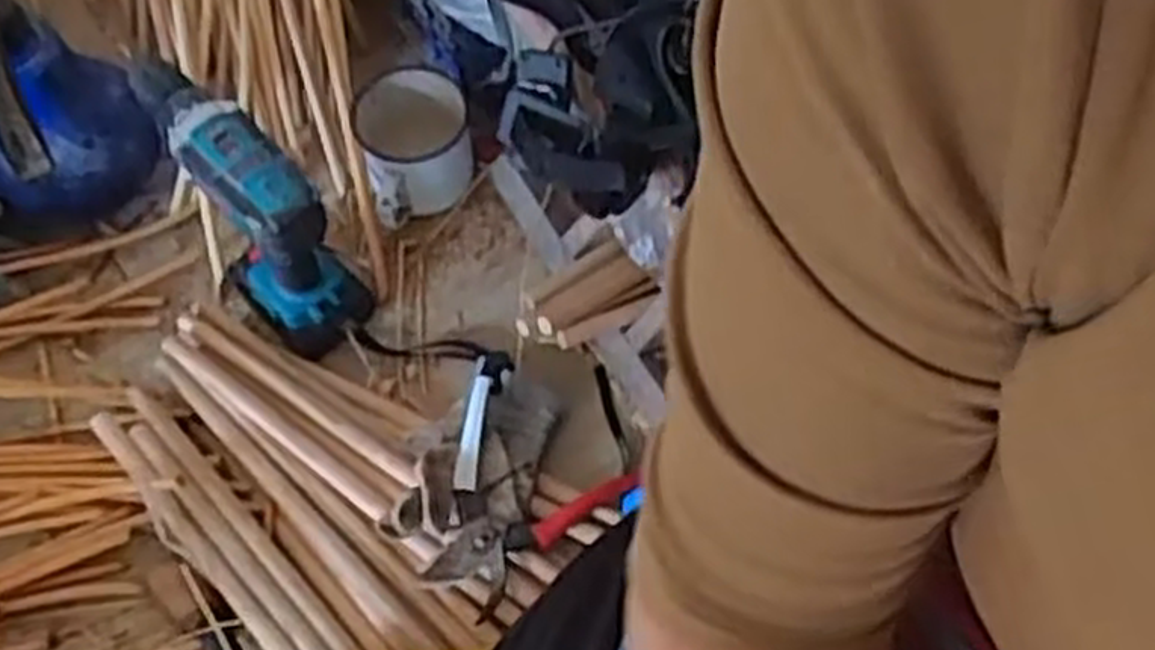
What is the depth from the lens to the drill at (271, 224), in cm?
88.7
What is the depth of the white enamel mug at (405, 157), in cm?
100.8
